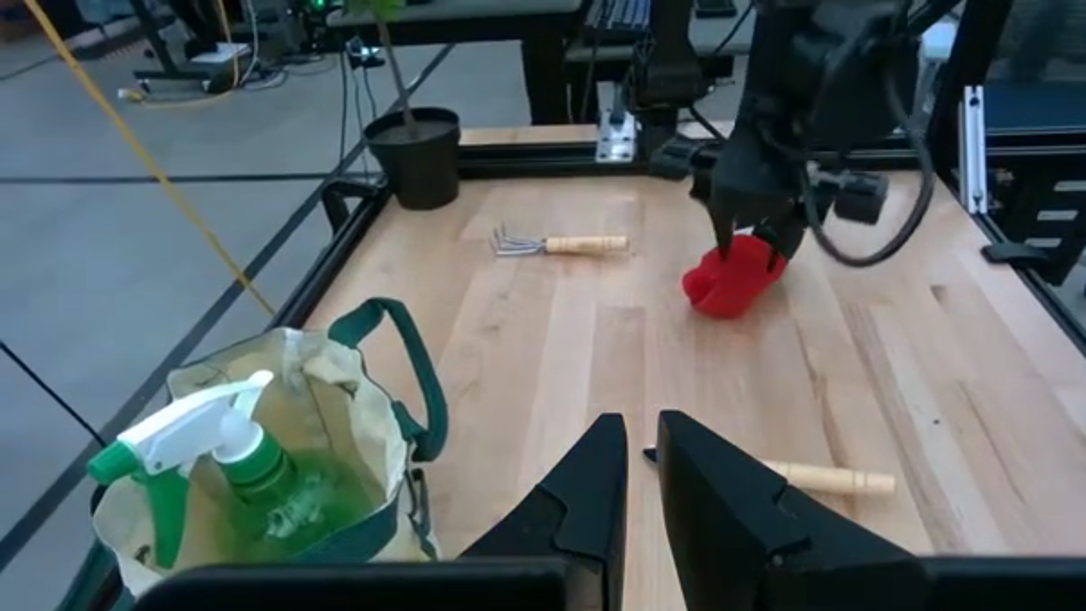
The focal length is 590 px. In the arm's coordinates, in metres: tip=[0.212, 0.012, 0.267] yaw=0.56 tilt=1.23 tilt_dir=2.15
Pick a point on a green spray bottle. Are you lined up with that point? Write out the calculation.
Green spray bottle: pixel (236, 471)
Spot straight below the gripper: below the picture
Error right in the picture ≈ -0.213 m
Error up in the picture ≈ 0.127 m
Picture right, in the arm's axes = (cos(yaw), sin(yaw)) = (cos(0.56), sin(0.56)) = (0.847, 0.531)
Picture up, in the arm's axes = (-sin(yaw), cos(yaw)) = (-0.531, 0.847)
Move = error right × picture right + error up × picture up = -0.213 × (0.847, 0.531) + 0.127 × (-0.531, 0.847) = (-0.248, -0.006) m
New position = tip + move = (0.212, 0.012) + (-0.248, -0.006) = (-0.036, 0.006) m
Distance to move = √((-0.248)² + (-0.006)²) = 0.248 m
Lined up (within 0.02 m)? 0.248 ≥ 0.02, so no
